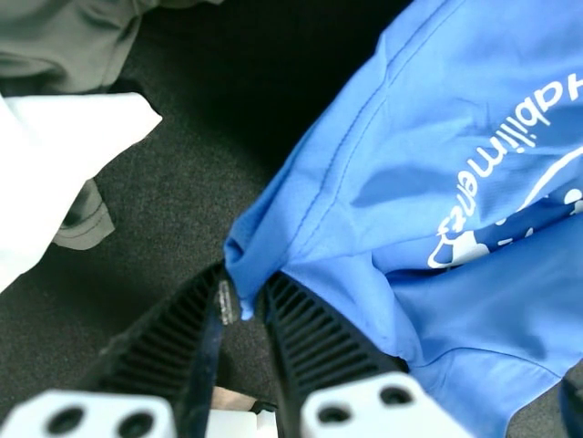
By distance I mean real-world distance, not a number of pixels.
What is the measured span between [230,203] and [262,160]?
0.032 metres

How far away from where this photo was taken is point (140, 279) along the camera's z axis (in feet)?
0.835

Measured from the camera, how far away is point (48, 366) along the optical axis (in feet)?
0.896

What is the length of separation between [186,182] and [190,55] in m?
0.068

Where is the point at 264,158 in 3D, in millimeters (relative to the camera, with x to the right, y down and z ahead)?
(-9, -31, 230)

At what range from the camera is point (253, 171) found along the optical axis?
232 millimetres

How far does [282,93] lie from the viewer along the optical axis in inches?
8.62

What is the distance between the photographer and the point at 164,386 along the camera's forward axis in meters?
0.081

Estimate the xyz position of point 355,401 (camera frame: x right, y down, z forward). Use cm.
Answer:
(1.3, 3.4, 7.4)

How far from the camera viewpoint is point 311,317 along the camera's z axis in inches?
4.00

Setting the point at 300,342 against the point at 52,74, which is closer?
the point at 300,342

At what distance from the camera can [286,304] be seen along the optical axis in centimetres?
10.7

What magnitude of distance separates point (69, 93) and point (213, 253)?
11.6 cm

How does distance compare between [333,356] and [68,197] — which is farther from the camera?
[68,197]

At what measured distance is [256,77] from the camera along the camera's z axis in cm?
21.7

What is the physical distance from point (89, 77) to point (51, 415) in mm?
191
